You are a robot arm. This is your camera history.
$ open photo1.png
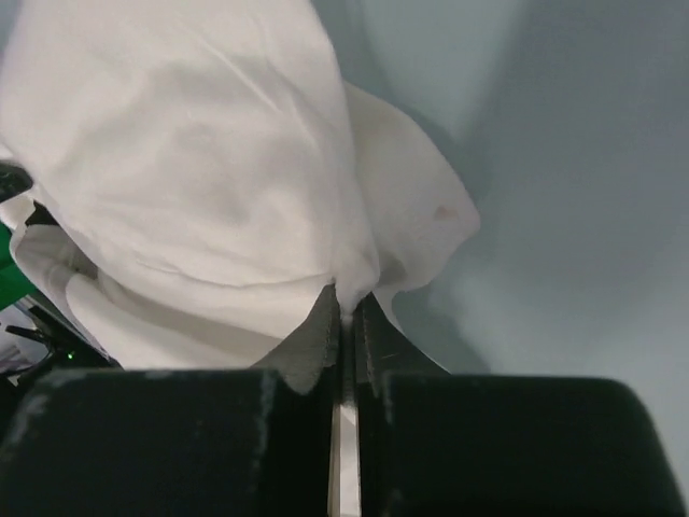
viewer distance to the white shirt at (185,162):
19 centimeters
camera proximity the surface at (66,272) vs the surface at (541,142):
the surface at (541,142)
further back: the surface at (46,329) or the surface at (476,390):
the surface at (46,329)
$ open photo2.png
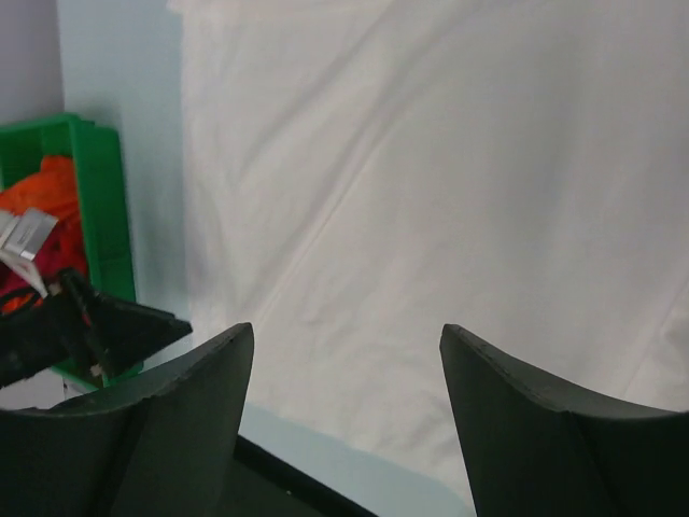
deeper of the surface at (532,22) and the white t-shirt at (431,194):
the white t-shirt at (431,194)
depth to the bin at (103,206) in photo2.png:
55 centimeters
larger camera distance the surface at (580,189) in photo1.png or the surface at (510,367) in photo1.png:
the surface at (510,367) in photo1.png
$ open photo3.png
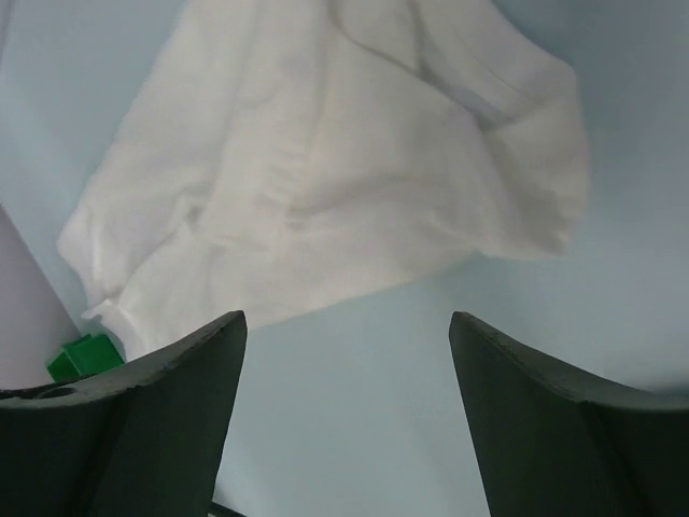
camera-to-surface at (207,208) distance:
35 centimeters
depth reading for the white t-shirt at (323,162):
26 centimeters
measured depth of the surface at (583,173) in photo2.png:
28 centimeters
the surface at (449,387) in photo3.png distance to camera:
28 centimeters
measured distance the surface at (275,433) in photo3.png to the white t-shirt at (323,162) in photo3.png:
31 centimeters
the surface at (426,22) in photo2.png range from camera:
32 centimeters
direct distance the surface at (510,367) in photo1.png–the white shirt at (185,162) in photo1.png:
16 centimeters
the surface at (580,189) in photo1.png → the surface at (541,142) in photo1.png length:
2 centimeters
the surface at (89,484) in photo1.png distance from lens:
3 centimeters
